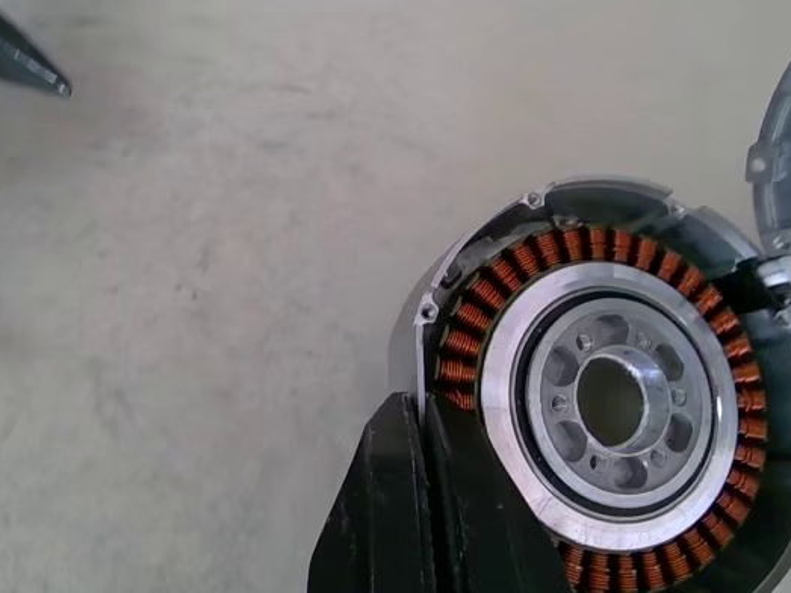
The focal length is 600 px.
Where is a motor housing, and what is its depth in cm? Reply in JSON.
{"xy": [613, 404], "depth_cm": 11.4}
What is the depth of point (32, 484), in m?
0.16
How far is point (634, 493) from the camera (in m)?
0.11
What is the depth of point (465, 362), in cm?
12.3
